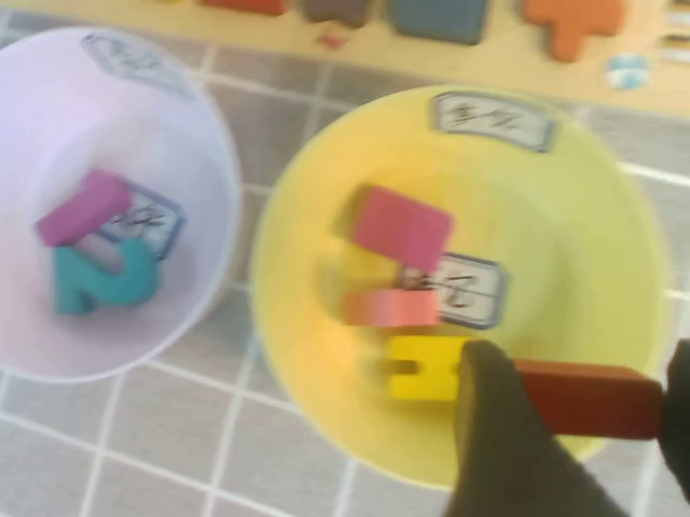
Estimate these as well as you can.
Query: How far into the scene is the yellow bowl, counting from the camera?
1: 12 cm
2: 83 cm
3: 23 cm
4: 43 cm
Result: 3
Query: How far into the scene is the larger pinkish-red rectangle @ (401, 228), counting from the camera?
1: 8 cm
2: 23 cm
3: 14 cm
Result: 2
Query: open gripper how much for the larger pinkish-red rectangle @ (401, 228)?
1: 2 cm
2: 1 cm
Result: 1
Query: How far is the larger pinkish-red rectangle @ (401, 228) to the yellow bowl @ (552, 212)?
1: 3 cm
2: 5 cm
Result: 2
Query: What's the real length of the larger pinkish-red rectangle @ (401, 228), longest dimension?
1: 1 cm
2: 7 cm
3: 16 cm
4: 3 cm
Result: 4
